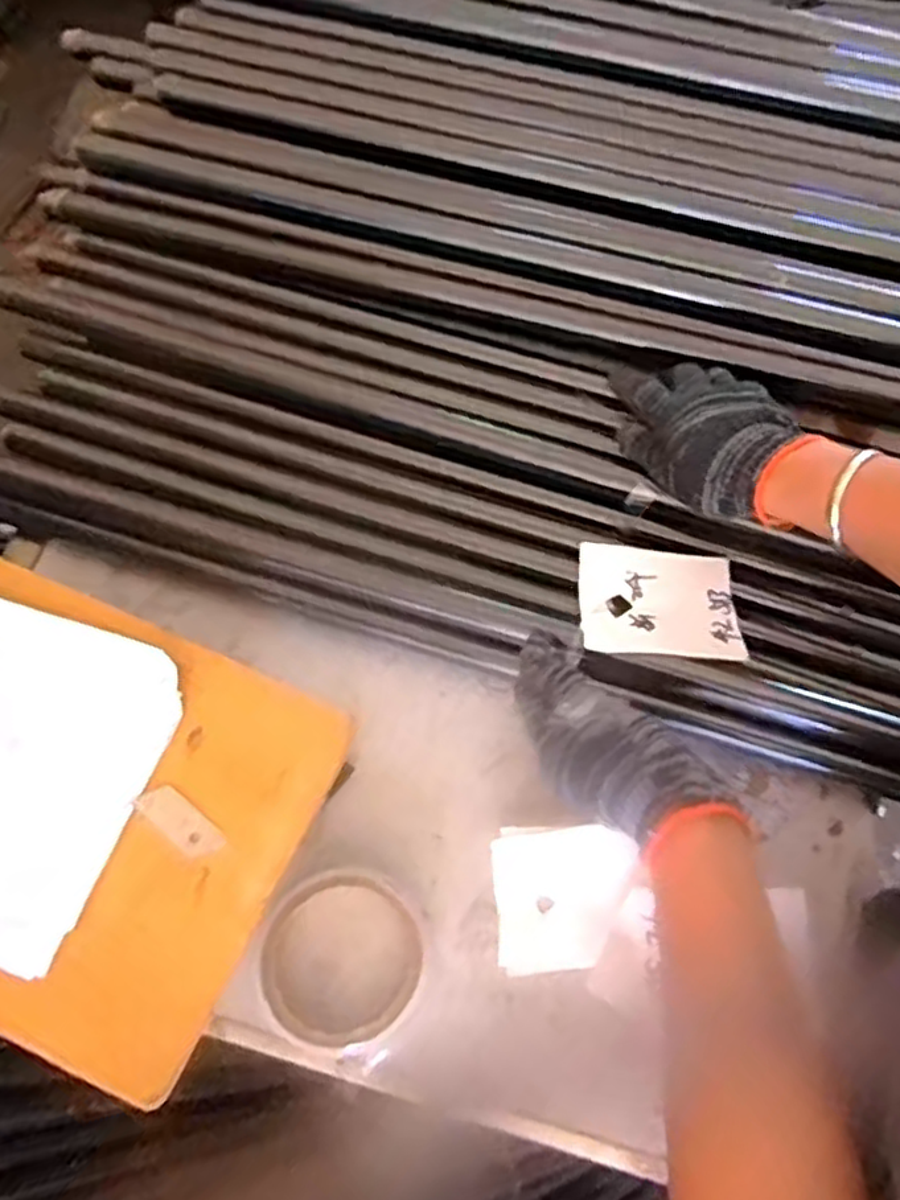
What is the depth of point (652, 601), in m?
0.51
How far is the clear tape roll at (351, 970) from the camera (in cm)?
47.7
